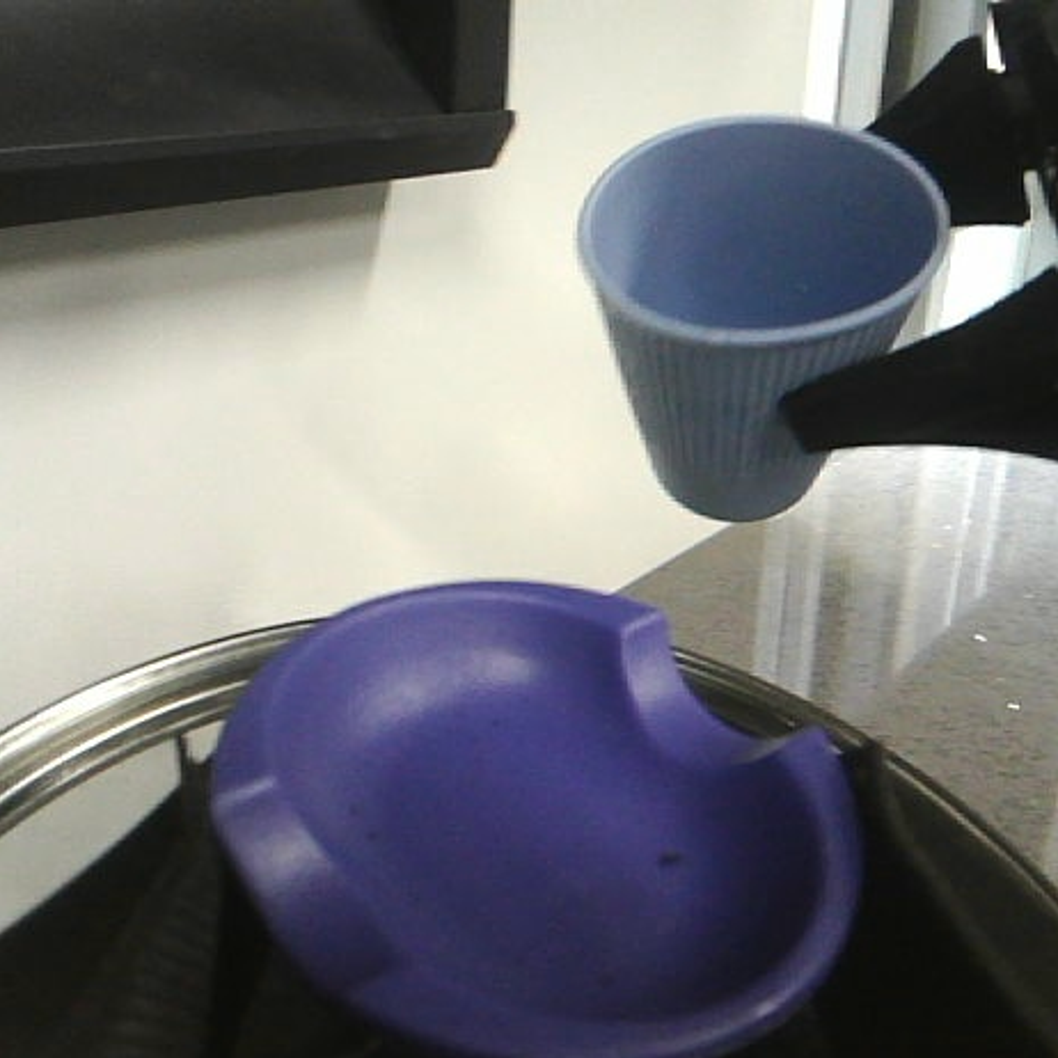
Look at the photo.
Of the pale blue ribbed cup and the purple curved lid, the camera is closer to the purple curved lid.
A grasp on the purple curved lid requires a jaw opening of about 5.3 centimeters.
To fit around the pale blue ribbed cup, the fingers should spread 7.8 centimeters.
